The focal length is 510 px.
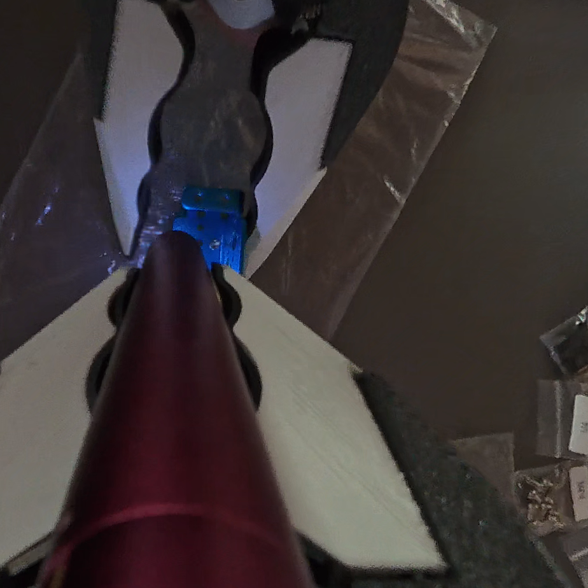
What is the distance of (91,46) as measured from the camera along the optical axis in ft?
0.53

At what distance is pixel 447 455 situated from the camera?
84 mm

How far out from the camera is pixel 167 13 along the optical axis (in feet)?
0.53

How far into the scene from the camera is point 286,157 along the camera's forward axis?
189 mm

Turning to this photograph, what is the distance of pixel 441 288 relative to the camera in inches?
11.55

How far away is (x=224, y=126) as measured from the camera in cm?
25.5

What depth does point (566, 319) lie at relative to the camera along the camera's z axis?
0.32 meters

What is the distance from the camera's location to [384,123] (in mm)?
281

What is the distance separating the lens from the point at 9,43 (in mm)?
222
